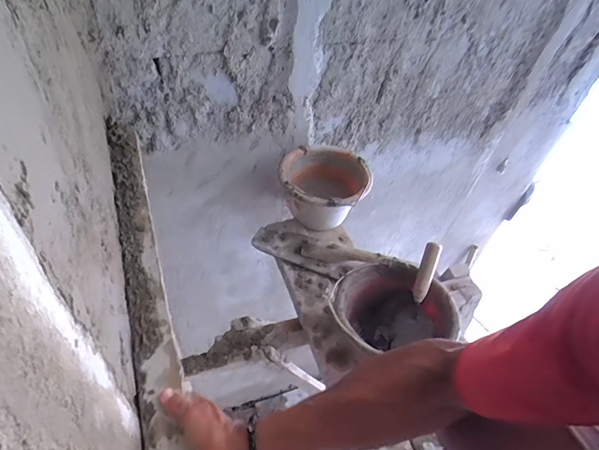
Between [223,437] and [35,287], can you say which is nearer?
[35,287]

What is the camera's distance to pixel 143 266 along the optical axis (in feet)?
1.961

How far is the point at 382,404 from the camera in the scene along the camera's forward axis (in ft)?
1.305

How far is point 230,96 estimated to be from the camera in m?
1.031

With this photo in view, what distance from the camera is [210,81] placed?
3.232 ft

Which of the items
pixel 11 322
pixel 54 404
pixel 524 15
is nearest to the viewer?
pixel 11 322

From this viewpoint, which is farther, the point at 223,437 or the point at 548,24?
the point at 548,24

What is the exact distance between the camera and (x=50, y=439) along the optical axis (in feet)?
0.658

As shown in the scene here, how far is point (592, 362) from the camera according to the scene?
24.6cm

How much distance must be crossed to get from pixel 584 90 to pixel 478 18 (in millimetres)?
1048

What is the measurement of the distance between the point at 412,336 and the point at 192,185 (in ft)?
2.349

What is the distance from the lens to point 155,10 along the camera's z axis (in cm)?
82.5

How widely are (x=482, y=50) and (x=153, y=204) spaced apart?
1.194 meters

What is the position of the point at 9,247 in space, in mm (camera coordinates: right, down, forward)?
(-147, 11, 201)

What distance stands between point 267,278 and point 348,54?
93.2 cm

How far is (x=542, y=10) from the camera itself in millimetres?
1479

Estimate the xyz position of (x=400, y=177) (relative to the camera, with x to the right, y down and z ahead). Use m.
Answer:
(0.396, -0.187, 1.560)

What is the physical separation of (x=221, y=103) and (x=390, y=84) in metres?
0.528

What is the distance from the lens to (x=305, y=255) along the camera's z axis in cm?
109.0

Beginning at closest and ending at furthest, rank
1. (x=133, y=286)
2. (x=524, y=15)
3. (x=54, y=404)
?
1. (x=54, y=404)
2. (x=133, y=286)
3. (x=524, y=15)

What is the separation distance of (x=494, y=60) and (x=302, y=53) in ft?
2.514

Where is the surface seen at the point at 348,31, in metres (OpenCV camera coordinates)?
(0.128, -0.502, 1.033)

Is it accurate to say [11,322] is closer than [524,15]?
Yes
